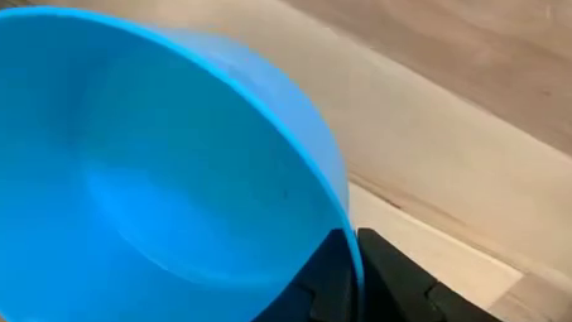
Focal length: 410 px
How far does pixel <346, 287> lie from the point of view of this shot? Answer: 71 mm
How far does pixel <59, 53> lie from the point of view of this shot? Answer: 113 mm
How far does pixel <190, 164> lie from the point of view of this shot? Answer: 143 mm
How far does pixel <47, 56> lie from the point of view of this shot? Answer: 111 mm
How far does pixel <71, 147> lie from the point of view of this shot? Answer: 141 mm
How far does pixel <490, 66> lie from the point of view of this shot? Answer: 136 mm
